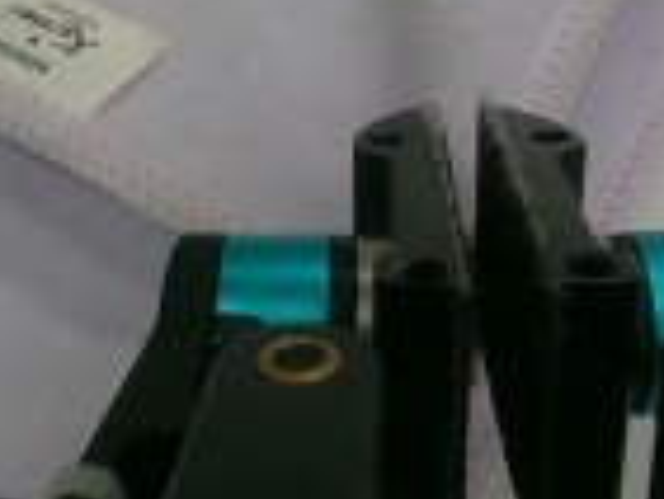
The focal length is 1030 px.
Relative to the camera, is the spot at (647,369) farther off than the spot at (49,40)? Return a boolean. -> False
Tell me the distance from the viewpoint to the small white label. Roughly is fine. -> 16 cm.
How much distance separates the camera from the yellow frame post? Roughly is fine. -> Not visible.
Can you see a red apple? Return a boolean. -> False
